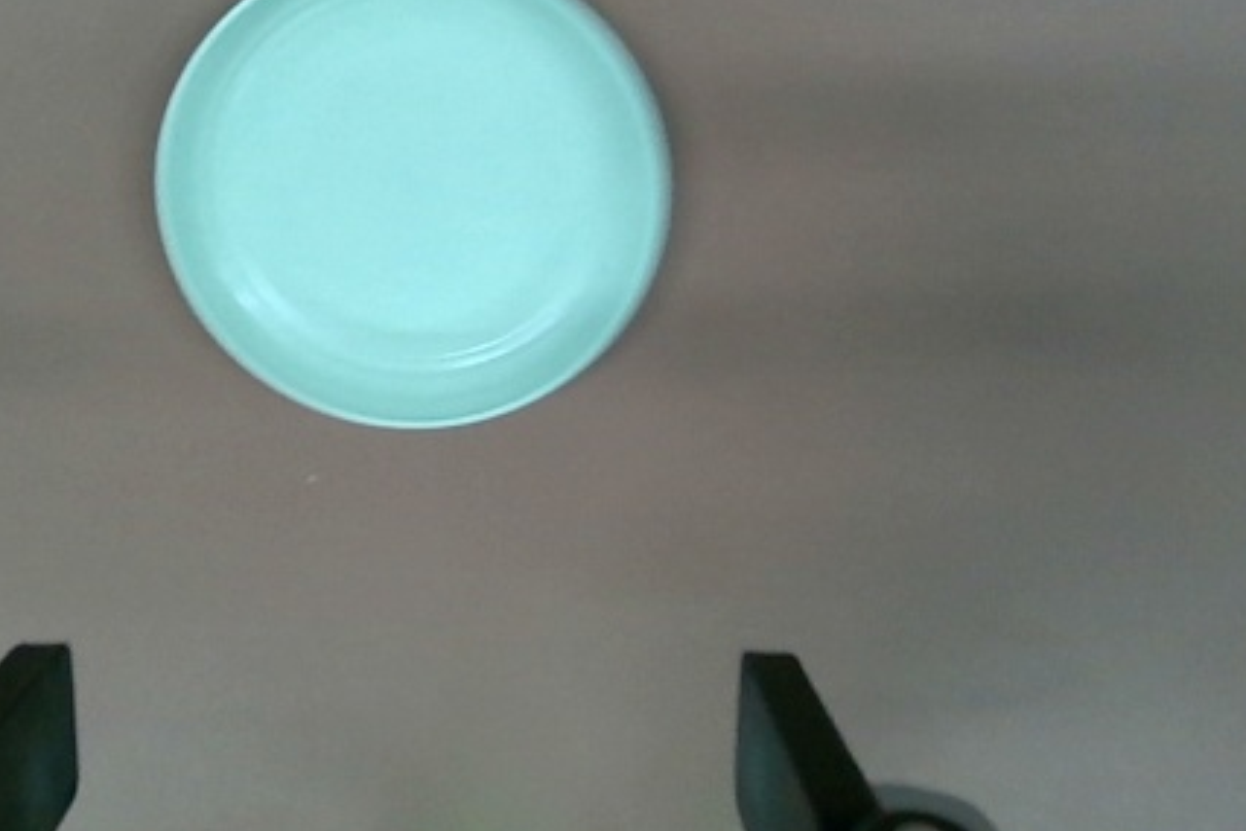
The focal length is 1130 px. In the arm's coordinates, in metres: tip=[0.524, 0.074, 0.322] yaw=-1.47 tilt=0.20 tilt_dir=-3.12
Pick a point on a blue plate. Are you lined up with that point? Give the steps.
Blue plate: at (415, 176)
Spot straight below the gripper: (468, 178)
Offset right in the picture ≈ -0.021 m
Offset up in the picture ≈ 0.000 m
Picture right, in the arm's axes = (cos(yaw), sin(yaw)) = (cos(-1.47), sin(-1.47)) = (0.101, -0.995)
Picture up, in the arm's axes = (-sin(yaw), cos(yaw)) = (0.995, 0.101)
Move = offset right × picture right + offset up × picture up = -0.021 × (0.101, -0.995) + 0.000 × (0.995, 0.101) = (-0.002, 0.021) m
Target = tip + move = (0.524, 0.074) + (-0.002, 0.021) = (0.522, 0.095) m
Distance to move = √((-0.002)² + 0.021²) = 0.021 m
Lined up (within 0.02 m)? 0.021 ≥ 0.02, so no
